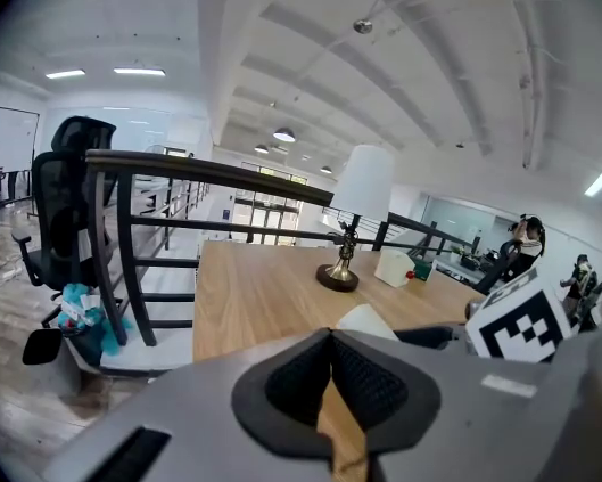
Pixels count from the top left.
What's the range from the camera to the spot at pixel (304, 318) (inches)? Answer in a sentence.
The camera is separated from the spot at pixel (304, 318) by 12.8 inches.
What's the range from the camera to the spot at pixel (355, 394) (inches)? Answer in a sentence.
The camera is separated from the spot at pixel (355, 394) by 2.8 inches.
What's the range from the camera to the spot at pixel (256, 327) (inches)? Answer in a sentence.
The camera is separated from the spot at pixel (256, 327) by 11.0 inches.
What's the range from the camera to the spot at pixel (266, 348) (inches)? Answer in a sentence.
The camera is separated from the spot at pixel (266, 348) by 3.2 inches.
What's the range from the camera to the spot at pixel (415, 338) (inches)? Answer in a sentence.
The camera is separated from the spot at pixel (415, 338) by 7.1 inches.
What's the range from the camera to the spot at pixel (428, 144) (inches)? Answer in a sentence.
The camera is separated from the spot at pixel (428, 144) by 192.9 inches.
What is the depth value of the spot at pixel (404, 154) (inches)? Answer in a sentence.
The camera's distance to the spot at pixel (404, 154) comes out to 228.9 inches.
